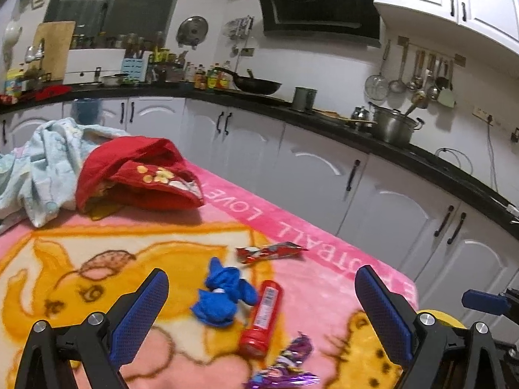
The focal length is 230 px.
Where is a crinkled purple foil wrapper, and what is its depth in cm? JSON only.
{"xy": [284, 368], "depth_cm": 17.1}
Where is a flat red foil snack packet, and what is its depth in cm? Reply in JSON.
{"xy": [270, 252], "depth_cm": 33.2}
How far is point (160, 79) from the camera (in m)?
1.527
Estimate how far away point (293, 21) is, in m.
1.176
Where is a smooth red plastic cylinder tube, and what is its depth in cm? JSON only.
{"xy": [261, 319], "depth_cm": 20.8}
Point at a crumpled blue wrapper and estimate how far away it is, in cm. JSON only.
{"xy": [222, 297], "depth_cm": 22.3}
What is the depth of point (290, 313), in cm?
25.6
